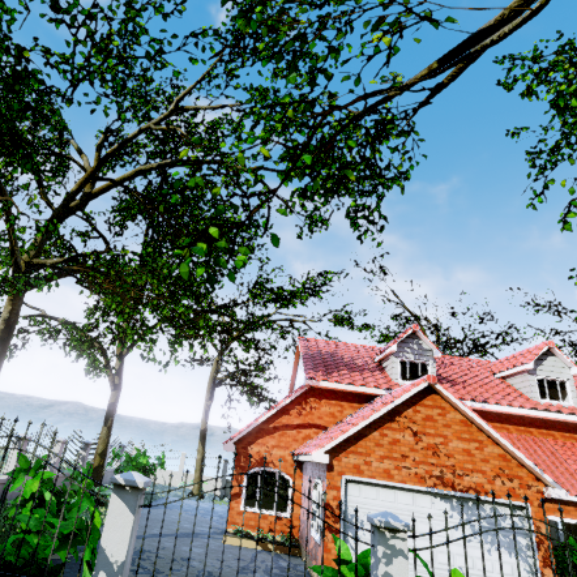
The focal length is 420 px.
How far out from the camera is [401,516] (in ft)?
42.2

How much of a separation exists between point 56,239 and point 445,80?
50.3 ft

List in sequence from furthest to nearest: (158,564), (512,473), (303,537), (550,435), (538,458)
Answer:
(550,435) → (538,458) → (303,537) → (512,473) → (158,564)

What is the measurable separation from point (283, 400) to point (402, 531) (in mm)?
13816

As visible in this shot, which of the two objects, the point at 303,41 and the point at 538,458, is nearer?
the point at 303,41

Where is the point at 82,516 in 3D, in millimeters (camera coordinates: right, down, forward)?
(-7467, 8088, 15064)

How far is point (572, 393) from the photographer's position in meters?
20.7

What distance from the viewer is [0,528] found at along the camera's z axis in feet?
36.6

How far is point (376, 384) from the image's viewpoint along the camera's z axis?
19450 mm

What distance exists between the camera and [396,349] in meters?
20.3

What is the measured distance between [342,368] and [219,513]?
36.2 feet

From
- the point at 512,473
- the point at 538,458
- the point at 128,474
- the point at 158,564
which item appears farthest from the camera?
the point at 538,458

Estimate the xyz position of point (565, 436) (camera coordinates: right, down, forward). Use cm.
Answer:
(1148, 607, 2005)

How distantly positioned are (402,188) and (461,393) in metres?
15.0

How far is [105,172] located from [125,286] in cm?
902

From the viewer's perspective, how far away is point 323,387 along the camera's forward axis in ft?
63.4

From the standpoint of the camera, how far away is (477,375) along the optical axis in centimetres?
2306

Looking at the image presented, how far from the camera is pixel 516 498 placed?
13.2 metres

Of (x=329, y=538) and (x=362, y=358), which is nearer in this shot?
(x=329, y=538)

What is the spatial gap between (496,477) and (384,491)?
322 centimetres

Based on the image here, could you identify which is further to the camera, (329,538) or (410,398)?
(410,398)

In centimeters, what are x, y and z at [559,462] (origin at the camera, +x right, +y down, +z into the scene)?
(1036, 663, 1862)

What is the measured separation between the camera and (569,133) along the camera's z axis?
11.8 metres
